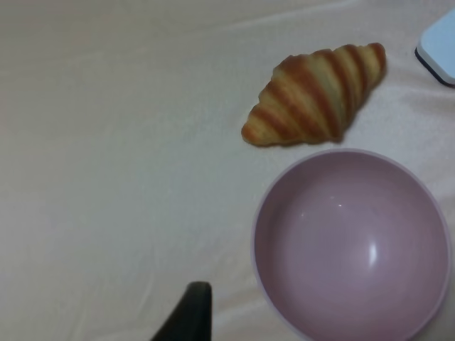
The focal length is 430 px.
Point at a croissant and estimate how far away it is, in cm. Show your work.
Position in the image: (316, 94)
Endpoints: (308, 55), (320, 143)
Size in pixels = sqrt((320 - 308)^2 + (143 - 55)^2) = 89 px
Physical size ≈ 7.9 cm
Depth = focal length * physical size / size in pixels = 430 * 7.9 / 89 = 38.2 cm
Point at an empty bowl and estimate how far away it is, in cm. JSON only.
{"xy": [352, 245], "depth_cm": 36.6}
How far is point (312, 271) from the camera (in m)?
0.36
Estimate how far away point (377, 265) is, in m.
0.36
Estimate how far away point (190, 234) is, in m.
0.39
